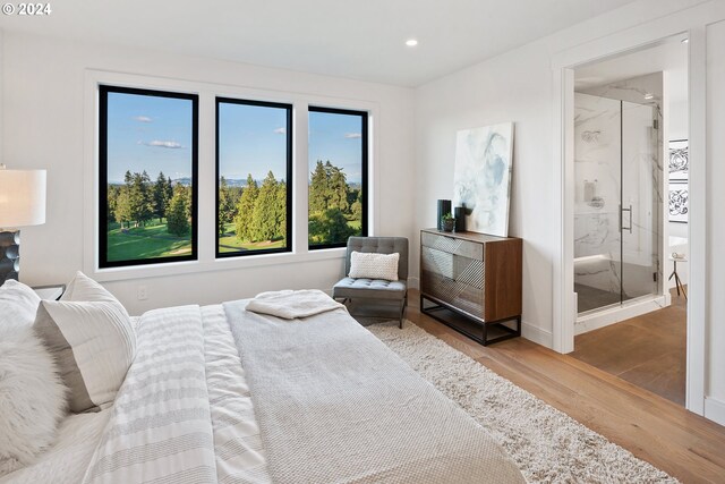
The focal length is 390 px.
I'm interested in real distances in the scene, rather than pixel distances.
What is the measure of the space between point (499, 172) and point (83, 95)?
363 cm

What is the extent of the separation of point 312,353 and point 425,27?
2.60m

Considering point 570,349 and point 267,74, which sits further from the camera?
point 267,74

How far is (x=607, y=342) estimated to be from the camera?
3377 mm

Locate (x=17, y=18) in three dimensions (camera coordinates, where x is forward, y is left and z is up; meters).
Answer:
(2.79, 2.46, 1.59)

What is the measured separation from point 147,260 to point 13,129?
1426mm

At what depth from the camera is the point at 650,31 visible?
2.44 m

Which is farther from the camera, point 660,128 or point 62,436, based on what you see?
point 660,128

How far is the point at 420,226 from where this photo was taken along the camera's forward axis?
479 cm

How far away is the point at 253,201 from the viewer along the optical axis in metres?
4.20

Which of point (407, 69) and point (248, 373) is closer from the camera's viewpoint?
point (248, 373)

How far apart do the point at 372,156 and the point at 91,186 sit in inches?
110

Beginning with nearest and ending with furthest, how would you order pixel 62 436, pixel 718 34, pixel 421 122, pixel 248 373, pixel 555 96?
1. pixel 62 436
2. pixel 248 373
3. pixel 718 34
4. pixel 555 96
5. pixel 421 122

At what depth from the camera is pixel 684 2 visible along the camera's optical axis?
2268mm

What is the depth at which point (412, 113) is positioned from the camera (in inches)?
189

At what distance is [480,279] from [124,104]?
11.7 ft

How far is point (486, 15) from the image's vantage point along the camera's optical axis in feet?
9.11

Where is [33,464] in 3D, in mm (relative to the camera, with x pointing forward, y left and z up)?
(1041, 878, -592)

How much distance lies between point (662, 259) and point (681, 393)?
88.9 inches

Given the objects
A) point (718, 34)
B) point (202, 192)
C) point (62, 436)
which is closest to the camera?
point (62, 436)

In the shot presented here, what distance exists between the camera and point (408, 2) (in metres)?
2.62

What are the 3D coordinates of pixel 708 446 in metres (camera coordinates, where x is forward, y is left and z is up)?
(1.99, -1.76, -1.04)

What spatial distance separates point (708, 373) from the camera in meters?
2.25
